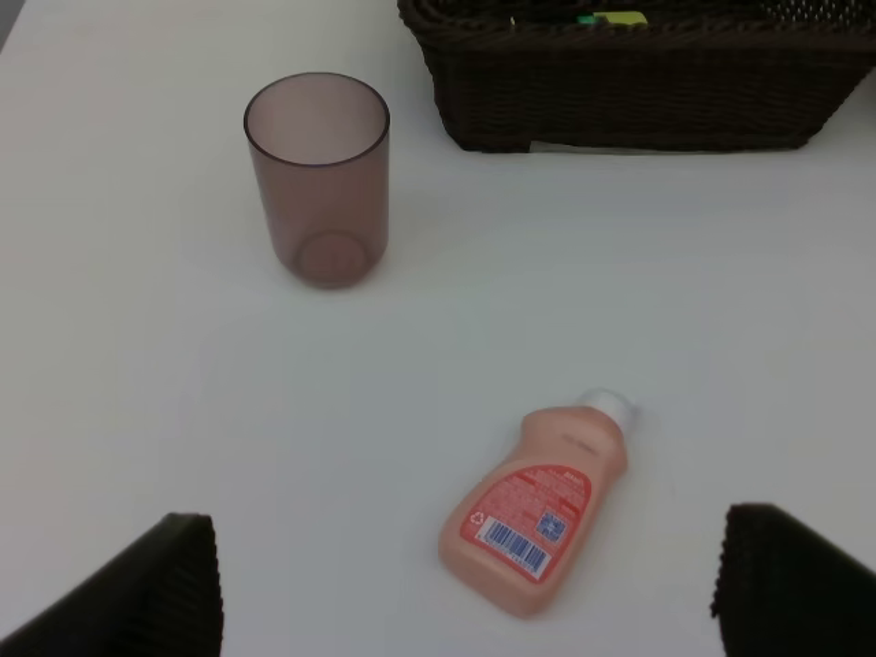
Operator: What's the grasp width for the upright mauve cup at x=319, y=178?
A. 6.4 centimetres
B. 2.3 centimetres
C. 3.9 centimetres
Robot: A
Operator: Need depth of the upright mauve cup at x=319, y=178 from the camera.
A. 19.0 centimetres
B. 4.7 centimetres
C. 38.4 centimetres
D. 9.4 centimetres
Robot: C
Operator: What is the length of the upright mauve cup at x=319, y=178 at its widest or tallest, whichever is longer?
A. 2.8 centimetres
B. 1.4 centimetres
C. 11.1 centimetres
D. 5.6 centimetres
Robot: C
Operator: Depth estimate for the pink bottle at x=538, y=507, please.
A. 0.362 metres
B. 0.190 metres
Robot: A
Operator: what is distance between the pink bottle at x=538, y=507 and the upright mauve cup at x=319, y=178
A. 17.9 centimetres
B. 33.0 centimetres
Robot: A
